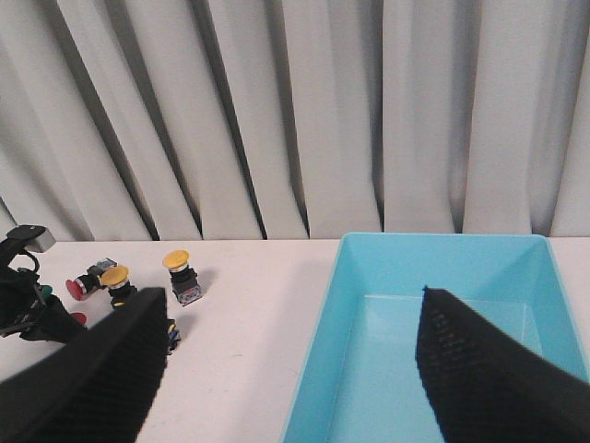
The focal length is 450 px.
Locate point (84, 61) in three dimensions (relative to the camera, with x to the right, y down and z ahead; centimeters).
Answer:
(-30.1, -21.6, 66.3)

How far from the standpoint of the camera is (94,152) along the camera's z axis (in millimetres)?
769

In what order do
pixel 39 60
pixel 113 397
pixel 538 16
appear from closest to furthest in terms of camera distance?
pixel 113 397, pixel 538 16, pixel 39 60

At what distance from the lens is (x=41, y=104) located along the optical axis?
2.381 ft

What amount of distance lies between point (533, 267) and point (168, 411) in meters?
0.461

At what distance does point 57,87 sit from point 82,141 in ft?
0.303

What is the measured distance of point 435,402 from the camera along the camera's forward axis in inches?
4.15

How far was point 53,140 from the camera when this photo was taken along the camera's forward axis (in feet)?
2.522

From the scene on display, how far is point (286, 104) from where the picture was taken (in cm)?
66.6

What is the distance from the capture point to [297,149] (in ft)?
2.316

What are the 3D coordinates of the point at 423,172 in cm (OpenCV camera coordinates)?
(19.2, -5.6, 66.5)

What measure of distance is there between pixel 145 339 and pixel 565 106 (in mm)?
640

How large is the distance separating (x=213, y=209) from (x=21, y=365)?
0.359 m

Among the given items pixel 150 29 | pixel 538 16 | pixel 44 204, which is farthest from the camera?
pixel 44 204

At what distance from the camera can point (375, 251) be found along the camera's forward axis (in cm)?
59.4

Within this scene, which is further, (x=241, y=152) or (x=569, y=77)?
(x=241, y=152)

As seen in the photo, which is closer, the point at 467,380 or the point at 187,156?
the point at 467,380

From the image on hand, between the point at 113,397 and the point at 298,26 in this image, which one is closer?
the point at 113,397

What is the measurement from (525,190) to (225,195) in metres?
0.459

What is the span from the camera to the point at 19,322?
48.5 cm

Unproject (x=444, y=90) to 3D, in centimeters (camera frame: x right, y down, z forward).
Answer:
(20.1, -15.7, 59.9)

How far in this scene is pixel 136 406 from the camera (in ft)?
0.316

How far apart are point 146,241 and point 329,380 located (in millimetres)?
524
